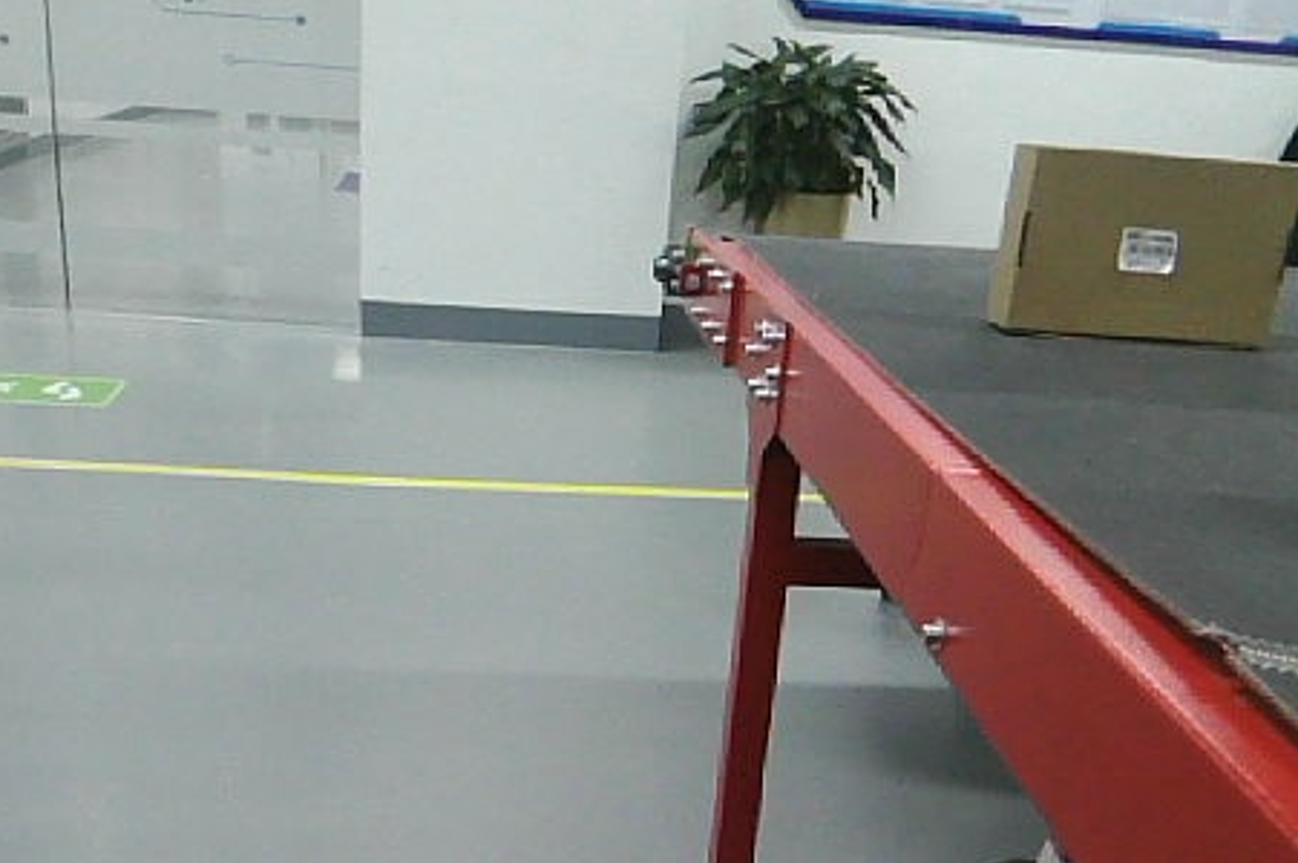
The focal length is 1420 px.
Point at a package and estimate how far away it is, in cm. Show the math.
Location: (1155, 245)
Endpoints: (1002, 235), (1280, 256)
Size in the image = sqrt((1280 - 1002)^2 + (256 - 235)^2) = 279 px
Physical size ≈ 22.2 cm
Depth = focal length * physical size / size in the image = 1420 * 22.2 / 279 = 113.0 cm
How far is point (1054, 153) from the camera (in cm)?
113.4
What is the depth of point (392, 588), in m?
2.500
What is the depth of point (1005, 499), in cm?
76.9
